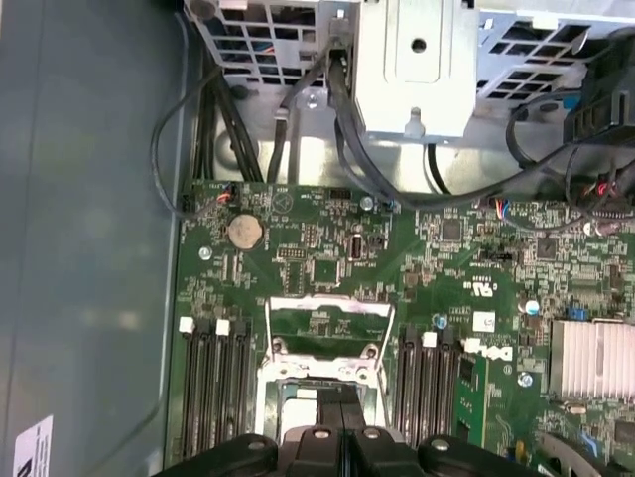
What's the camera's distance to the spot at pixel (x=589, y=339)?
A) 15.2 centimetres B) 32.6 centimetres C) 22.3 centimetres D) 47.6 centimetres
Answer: C) 22.3 centimetres
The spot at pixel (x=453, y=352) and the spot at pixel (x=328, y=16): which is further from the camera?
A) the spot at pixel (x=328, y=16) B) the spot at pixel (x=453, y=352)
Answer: B) the spot at pixel (x=453, y=352)
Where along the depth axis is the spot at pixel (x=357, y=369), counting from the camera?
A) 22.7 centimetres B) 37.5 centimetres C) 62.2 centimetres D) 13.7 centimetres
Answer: A) 22.7 centimetres
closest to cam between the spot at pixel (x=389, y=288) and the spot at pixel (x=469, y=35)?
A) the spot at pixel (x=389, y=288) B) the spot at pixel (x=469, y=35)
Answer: B) the spot at pixel (x=469, y=35)
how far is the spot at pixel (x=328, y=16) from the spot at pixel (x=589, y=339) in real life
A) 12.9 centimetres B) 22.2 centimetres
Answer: B) 22.2 centimetres
